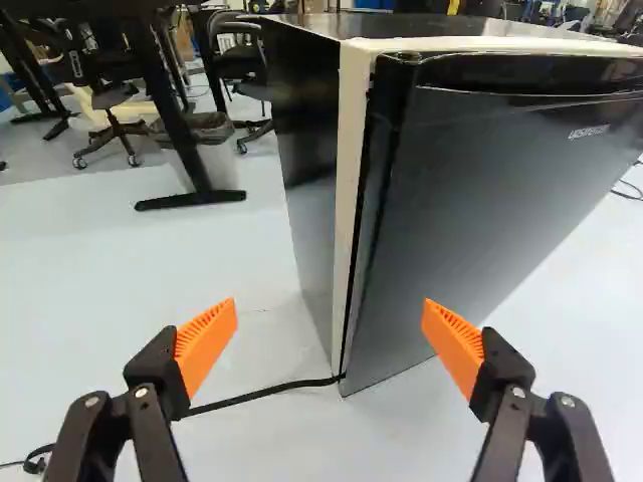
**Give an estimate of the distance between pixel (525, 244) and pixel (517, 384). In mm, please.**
about 378 millimeters

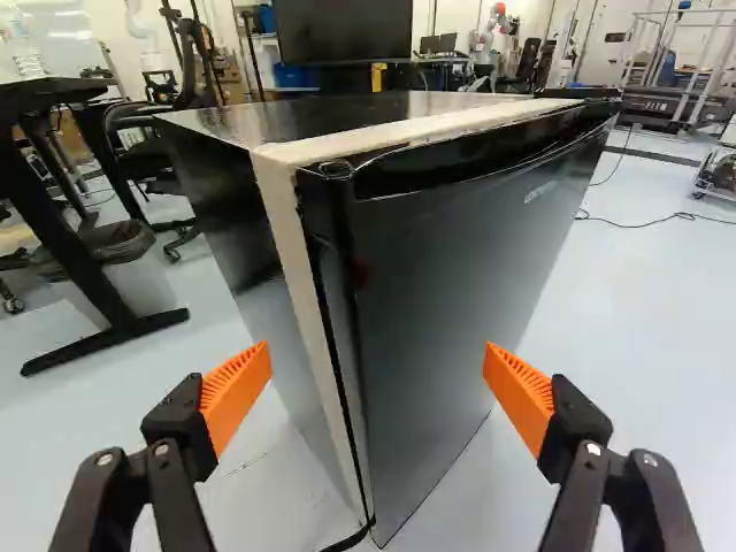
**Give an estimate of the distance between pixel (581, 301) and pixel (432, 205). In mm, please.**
about 1363 millimeters

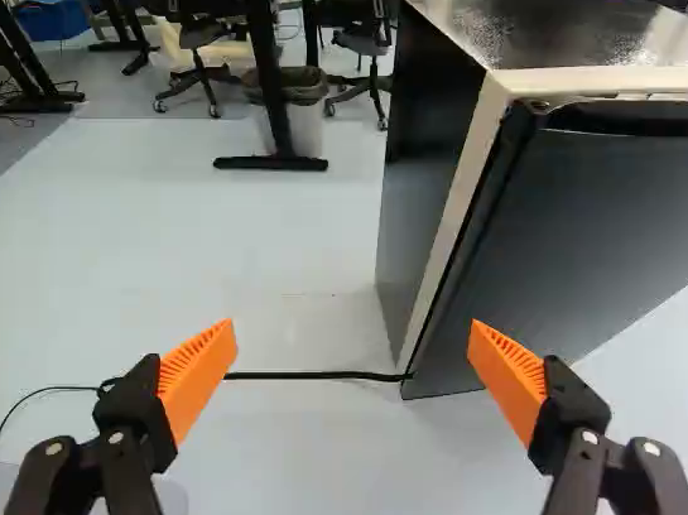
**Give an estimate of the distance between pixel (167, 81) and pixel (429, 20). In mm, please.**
about 2656 millimeters

